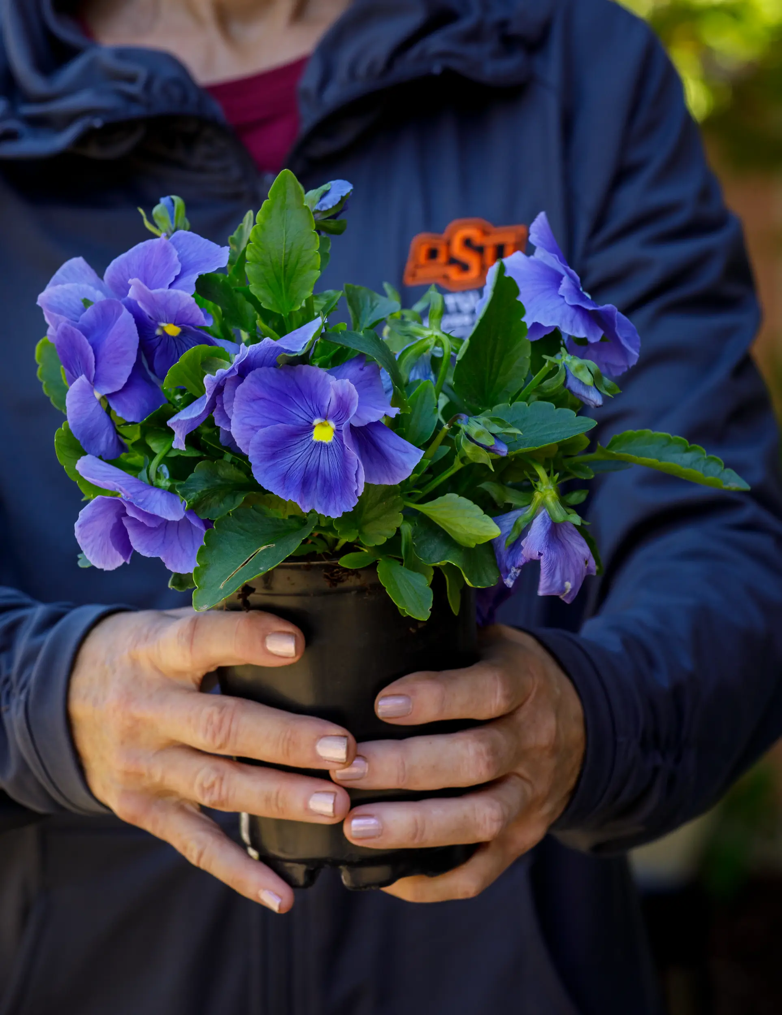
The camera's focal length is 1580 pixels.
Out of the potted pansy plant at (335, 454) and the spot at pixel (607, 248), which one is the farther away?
spot at pixel (607, 248)
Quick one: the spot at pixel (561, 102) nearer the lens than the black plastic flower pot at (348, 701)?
no
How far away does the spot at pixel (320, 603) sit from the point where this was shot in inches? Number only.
22.8
